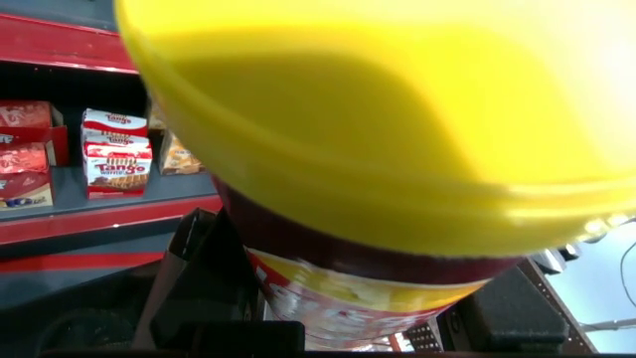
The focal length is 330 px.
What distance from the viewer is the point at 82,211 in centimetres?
57.7

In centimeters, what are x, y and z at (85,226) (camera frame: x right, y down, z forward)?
(-41.0, 8.6, 58.7)

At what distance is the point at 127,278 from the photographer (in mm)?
328

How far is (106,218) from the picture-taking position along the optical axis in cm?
60.5

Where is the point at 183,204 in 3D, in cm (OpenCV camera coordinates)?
(-27.6, 5.5, 69.0)

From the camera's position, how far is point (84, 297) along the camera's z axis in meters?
0.299

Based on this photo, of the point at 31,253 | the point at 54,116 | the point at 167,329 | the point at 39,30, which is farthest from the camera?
the point at 31,253

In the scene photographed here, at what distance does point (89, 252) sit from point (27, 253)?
12.4 cm

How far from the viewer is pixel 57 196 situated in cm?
55.9

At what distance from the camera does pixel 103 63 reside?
32.0cm

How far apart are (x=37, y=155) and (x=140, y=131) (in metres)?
0.144

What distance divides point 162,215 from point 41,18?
1.492 feet

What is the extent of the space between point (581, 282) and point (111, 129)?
2.448m

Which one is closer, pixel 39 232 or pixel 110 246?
pixel 39 232

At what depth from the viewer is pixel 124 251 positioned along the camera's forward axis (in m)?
0.896

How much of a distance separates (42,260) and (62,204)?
36.9cm

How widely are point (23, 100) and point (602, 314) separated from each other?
251.4 centimetres

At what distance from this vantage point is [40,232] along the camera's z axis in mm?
545

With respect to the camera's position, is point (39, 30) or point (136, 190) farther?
point (136, 190)

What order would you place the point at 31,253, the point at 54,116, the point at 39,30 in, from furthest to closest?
the point at 31,253 > the point at 54,116 > the point at 39,30

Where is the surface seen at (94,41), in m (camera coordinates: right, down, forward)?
(-0.205, -0.128, 0.305)

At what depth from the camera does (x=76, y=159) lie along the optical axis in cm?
59.3

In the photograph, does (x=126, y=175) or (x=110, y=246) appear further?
(x=110, y=246)
